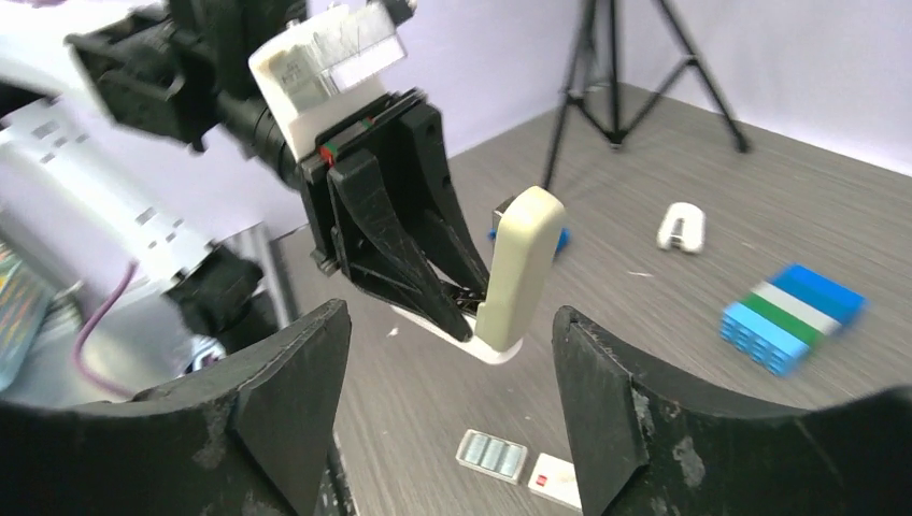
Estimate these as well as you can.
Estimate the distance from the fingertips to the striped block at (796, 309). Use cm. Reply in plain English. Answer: Straight-line range from the fingertips to the striped block at (796, 309): 39.6 cm.
